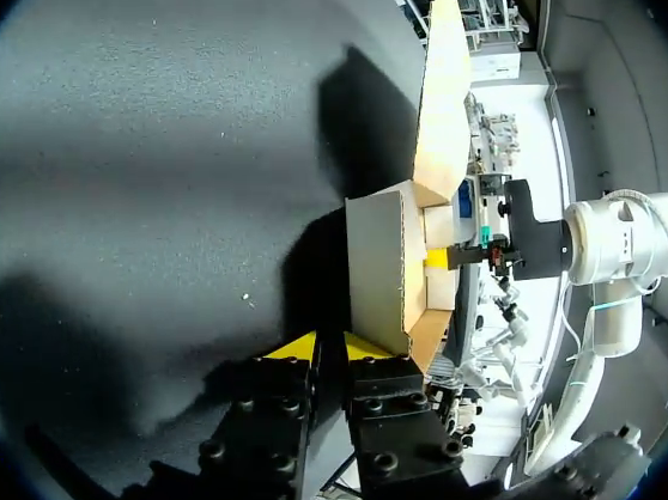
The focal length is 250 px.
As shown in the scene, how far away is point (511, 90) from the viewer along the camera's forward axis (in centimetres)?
304.4

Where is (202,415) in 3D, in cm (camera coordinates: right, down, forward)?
(-5.0, 6.4, 7.2)

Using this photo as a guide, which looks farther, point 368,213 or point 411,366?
point 368,213

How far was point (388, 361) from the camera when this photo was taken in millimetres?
85

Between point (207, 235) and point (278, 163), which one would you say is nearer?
point (207, 235)

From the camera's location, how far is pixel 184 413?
0.066 m

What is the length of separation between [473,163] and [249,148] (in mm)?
4622

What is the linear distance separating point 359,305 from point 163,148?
0.329 ft

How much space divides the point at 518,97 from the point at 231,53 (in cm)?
556.4

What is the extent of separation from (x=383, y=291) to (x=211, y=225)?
71 millimetres

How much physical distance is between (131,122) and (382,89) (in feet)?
0.735

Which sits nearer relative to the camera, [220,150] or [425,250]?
[220,150]

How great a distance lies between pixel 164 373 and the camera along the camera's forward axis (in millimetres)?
63

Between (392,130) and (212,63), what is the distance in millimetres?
187

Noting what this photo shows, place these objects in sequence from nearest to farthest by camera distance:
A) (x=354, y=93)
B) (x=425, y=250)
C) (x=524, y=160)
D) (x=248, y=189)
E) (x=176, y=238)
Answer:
(x=176, y=238) < (x=248, y=189) < (x=354, y=93) < (x=425, y=250) < (x=524, y=160)

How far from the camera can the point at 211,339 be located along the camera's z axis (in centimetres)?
7.9

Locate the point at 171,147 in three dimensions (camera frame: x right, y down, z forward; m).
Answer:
(-0.052, -0.033, 0.065)

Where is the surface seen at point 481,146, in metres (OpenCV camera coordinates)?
(2.640, -1.816, 3.673)

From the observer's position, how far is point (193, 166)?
0.072 m

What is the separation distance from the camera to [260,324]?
3.89 inches

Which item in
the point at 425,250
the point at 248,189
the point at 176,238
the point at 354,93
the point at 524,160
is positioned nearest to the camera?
the point at 176,238

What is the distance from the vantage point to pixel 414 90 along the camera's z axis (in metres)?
0.316

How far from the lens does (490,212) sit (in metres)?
3.936
